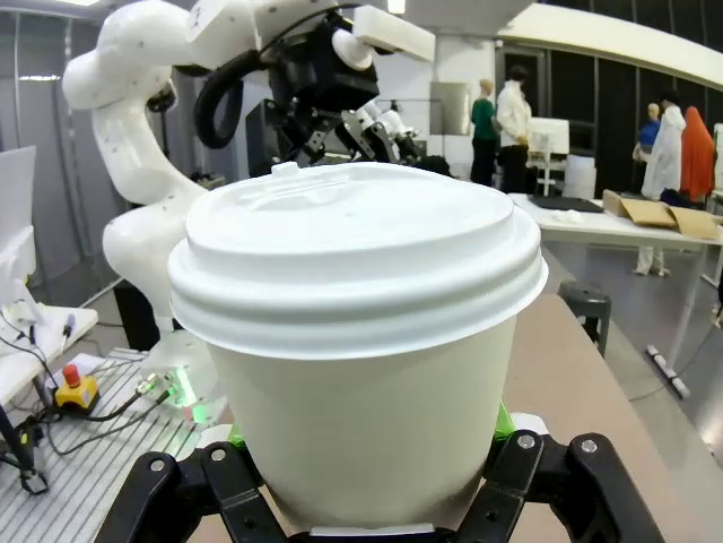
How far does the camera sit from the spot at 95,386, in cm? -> 81.0
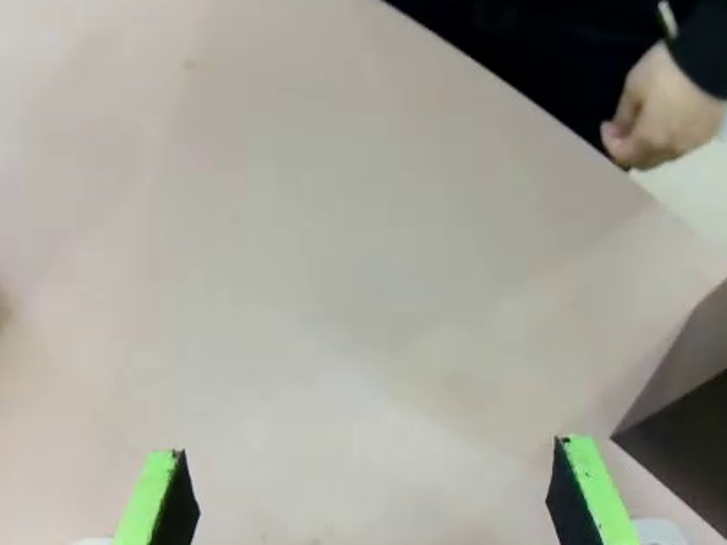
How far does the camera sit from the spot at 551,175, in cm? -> 39.9
